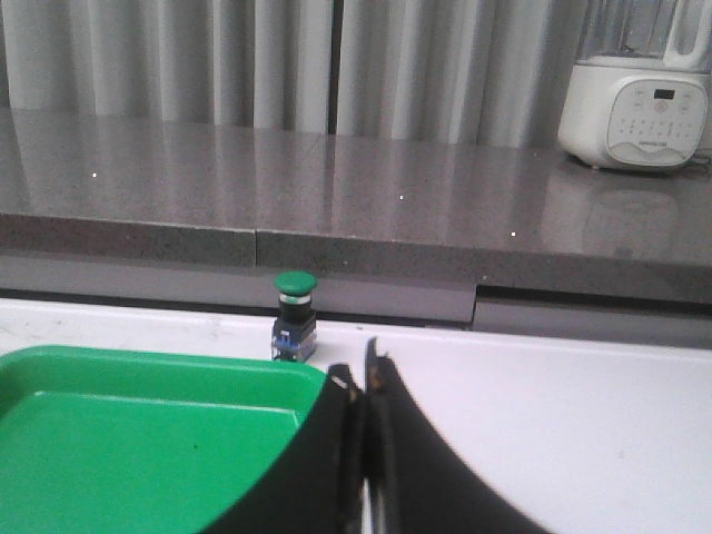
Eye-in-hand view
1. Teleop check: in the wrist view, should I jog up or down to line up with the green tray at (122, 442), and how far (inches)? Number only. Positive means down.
7.3
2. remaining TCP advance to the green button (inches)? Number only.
13.2
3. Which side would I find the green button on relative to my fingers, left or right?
left
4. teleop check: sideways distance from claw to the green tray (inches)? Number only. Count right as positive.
-6.4
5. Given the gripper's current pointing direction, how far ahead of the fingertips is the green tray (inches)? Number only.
8.4
